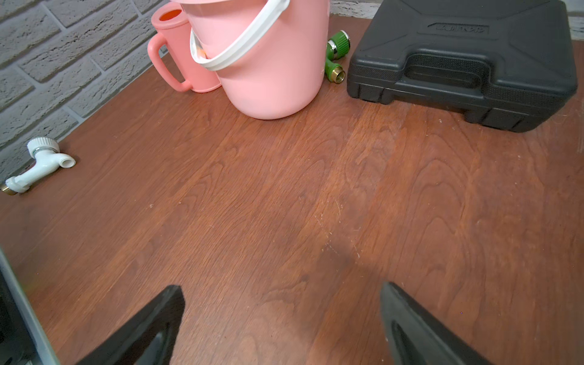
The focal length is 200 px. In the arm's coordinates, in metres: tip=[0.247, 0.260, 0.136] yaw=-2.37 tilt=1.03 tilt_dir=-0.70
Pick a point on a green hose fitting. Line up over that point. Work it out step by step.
Green hose fitting: pixel (335, 57)
Spot straight below the gripper: (307, 308)
Gap right in the image ≈ 0.075 m
Gap up in the image ≈ 0.379 m
Image right, in the arm's axes = (cos(yaw), sin(yaw)) = (cos(-2.37), sin(-2.37)) = (-0.717, -0.697)
Image up, in the arm's axes = (-sin(yaw), cos(yaw)) = (0.697, -0.717)
Move = gap right × image right + gap up × image up = 0.075 × (-0.717, -0.697) + 0.379 × (0.697, -0.717) = (0.210, -0.324) m
New position = tip + move = (0.247, 0.260) + (0.210, -0.324) = (0.457, -0.064) m
Length of the move = √(0.210² + (-0.324)²) = 0.386 m
Lined up before moving (within 0.02 m)? 0.386 ≥ 0.02, so no
